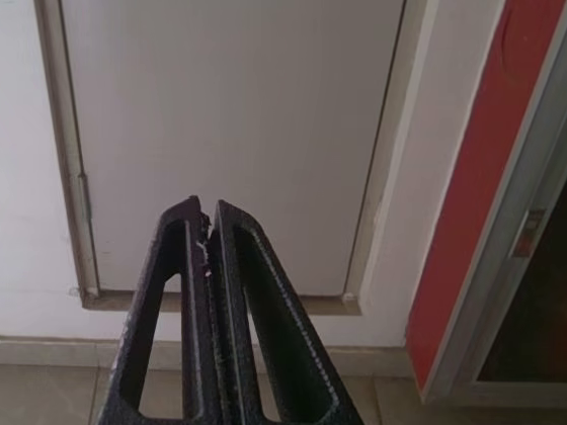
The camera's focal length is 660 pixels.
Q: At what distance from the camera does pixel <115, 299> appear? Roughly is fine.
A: roughly 135 cm
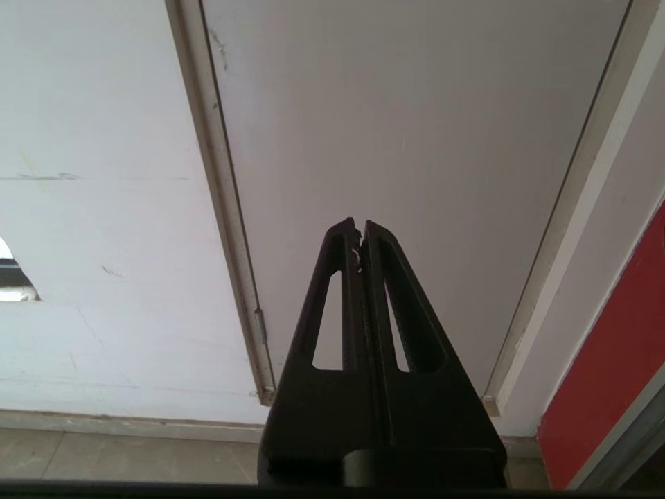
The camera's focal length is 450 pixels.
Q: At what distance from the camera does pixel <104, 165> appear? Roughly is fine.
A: roughly 67 cm
